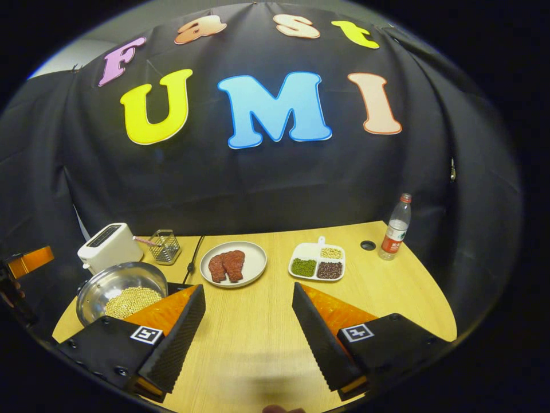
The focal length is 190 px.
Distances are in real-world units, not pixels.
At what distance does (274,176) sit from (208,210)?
289 mm

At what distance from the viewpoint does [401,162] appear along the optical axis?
0.608 metres

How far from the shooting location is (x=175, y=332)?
63mm

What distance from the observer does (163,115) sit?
47.8cm

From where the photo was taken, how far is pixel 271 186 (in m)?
0.642

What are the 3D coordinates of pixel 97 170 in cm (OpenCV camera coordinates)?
(-80.7, -20.5, 53.3)

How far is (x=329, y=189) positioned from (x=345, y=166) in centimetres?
11.4

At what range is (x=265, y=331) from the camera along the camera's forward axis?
31.0 centimetres

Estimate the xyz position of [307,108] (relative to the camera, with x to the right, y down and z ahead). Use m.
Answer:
(0.120, -0.364, 0.522)

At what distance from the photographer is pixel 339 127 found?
0.555 meters

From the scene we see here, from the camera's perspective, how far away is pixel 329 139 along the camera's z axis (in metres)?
0.574

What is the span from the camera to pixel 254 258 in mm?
552

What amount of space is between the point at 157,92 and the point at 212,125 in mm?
276

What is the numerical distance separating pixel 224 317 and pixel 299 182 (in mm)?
526

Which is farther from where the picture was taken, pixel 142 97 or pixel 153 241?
pixel 153 241

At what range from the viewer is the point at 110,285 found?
279 mm

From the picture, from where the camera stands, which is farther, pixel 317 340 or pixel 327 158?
pixel 327 158

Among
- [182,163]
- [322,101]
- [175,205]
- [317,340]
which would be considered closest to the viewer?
[317,340]

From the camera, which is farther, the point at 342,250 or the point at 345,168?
the point at 345,168

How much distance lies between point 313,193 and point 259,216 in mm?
223

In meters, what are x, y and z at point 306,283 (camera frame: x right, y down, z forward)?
(0.089, 0.230, 0.446)

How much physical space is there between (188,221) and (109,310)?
50.9cm

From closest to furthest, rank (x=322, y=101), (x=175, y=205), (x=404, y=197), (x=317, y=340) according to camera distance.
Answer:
(x=317, y=340) → (x=404, y=197) → (x=322, y=101) → (x=175, y=205)
